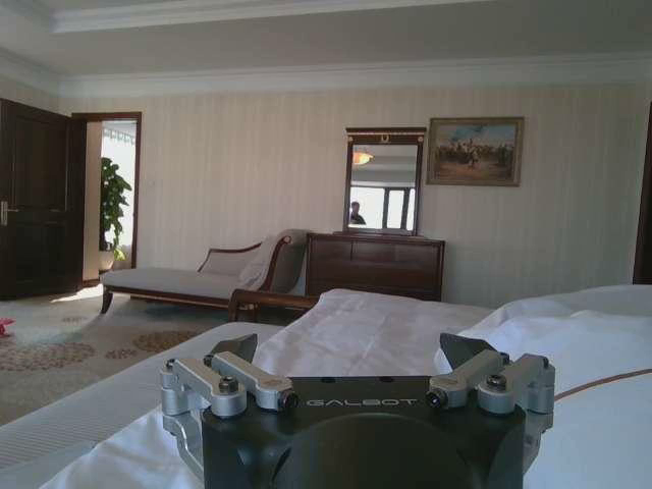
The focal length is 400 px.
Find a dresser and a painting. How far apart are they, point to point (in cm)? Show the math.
Dresser: at (394, 265), depth: about 329.9 cm
Painting: at (472, 152), depth: about 356.4 cm
Gap across the image: about 123.8 cm
Depth gap = 356.4 - 329.9 = 26.5 cm
Straight-line distance = sqrt(gap across the image^2 + depth gap^2) = sqrt(123.8^2 + 26.5^2) = 126.6 cm
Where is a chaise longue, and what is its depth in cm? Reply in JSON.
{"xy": [268, 265], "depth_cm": 328.6}
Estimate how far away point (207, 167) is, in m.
4.179
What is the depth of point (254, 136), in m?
4.051
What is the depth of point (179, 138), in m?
4.244
